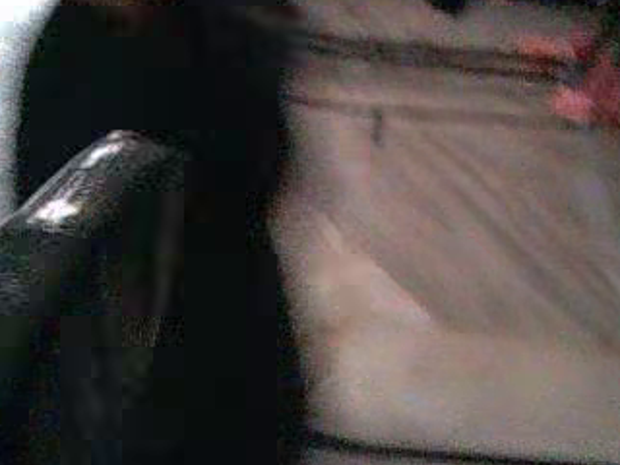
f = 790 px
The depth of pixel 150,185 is 91mm.
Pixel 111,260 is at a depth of 79mm.
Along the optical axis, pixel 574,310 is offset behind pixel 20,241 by 933mm.
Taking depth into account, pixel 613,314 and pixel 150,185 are 1004mm apart.
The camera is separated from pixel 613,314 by 1001mm.
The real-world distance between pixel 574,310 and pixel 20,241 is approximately 1007mm.
